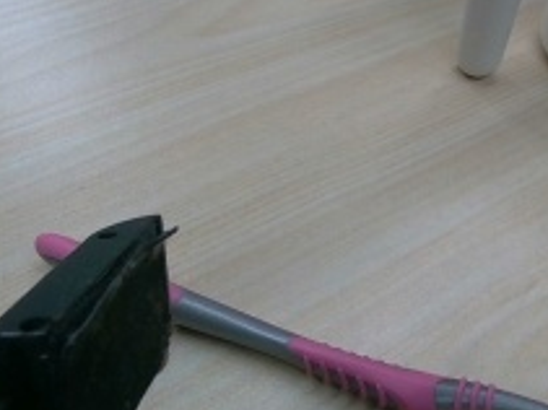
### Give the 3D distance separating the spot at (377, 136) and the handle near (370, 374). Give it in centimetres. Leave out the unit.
9.3

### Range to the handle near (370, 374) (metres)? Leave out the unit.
0.135

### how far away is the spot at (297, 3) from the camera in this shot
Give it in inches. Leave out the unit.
10.1

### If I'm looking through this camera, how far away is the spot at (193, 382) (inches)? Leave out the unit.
5.7

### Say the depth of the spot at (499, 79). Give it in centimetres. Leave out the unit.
21.8

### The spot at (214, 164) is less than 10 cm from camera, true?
No

